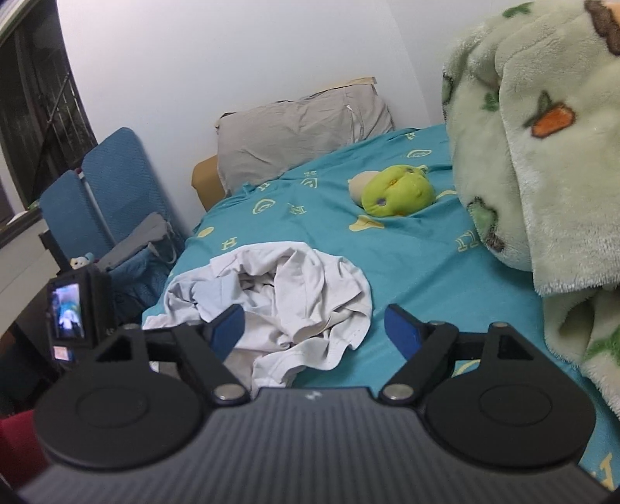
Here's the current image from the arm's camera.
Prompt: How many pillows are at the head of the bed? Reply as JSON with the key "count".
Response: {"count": 1}

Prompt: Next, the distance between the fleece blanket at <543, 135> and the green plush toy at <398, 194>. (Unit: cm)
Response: 30.8 cm.

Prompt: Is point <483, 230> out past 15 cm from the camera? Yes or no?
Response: Yes.

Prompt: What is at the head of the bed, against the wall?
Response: It is a grey pillow.

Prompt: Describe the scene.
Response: A gripper with two dark jaws and blue pads reaches over a bed with a patterned teal sheet. Crumpled pale fabric lies in front of it, with a soft toy and a pillow farther back. A fluffy blanket with a carrot pattern hangs on the right, and blue chair-like panels stand by a window on the left.

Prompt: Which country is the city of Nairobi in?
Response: Nairobi is in Kenya.

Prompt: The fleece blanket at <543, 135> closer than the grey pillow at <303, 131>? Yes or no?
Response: Yes.

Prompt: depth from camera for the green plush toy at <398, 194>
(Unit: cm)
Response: 48.6 cm.

